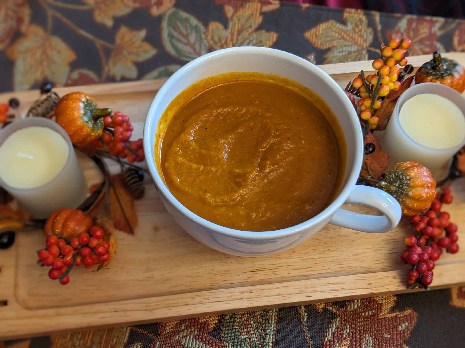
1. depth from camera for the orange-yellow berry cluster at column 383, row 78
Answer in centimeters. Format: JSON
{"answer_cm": 35.6}
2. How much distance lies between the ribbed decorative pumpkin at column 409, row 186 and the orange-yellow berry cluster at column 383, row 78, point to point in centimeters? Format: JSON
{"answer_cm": 6.6}
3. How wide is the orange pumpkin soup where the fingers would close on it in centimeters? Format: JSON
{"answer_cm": 10.8}
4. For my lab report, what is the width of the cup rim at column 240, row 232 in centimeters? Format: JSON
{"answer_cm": 11.6}
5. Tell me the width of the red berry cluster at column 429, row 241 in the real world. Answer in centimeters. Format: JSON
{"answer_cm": 3.1}
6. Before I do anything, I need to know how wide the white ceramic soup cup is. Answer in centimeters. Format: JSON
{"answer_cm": 11.2}
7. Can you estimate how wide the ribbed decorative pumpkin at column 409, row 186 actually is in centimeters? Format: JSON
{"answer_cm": 3.1}
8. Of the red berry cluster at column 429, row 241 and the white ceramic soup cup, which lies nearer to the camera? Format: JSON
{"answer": "white ceramic soup cup"}
